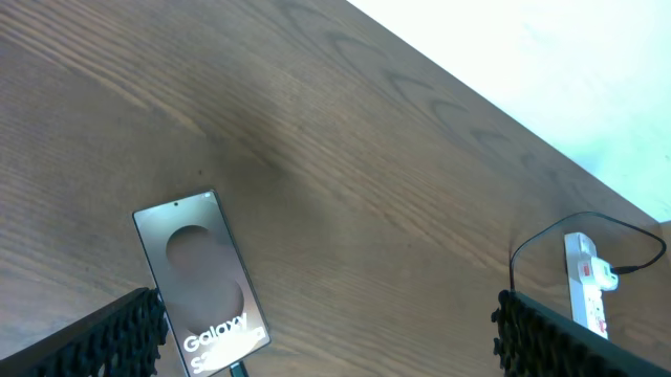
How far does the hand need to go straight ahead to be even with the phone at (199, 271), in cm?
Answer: Around 17.9 cm.
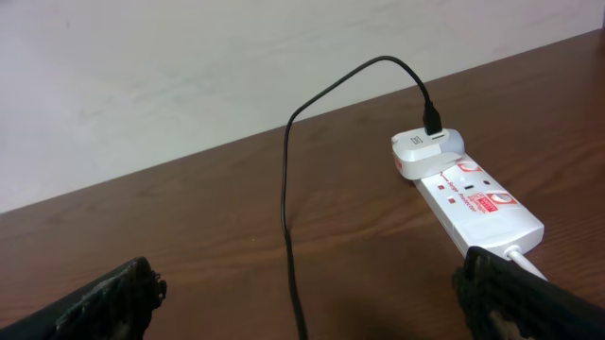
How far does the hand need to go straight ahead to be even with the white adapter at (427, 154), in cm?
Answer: Around 22.0 cm.
